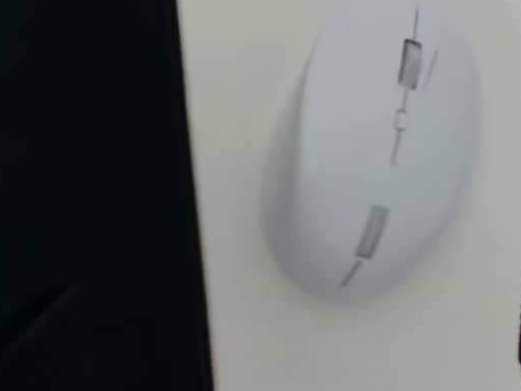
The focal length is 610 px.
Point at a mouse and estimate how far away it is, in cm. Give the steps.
Pixel: (369, 74)
Opposite edges: (325, 296), (423, 2)
Apparent size = sqrt((423 - 325)^2 + (296 - 2)^2) = 310 px
Physical size: about 10.5 cm
Depth = focal length * physical size / apparent size = 610 * 10.5 / 310 = 20.7 cm
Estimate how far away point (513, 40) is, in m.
0.217
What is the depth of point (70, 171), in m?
0.188
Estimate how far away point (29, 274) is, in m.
0.192
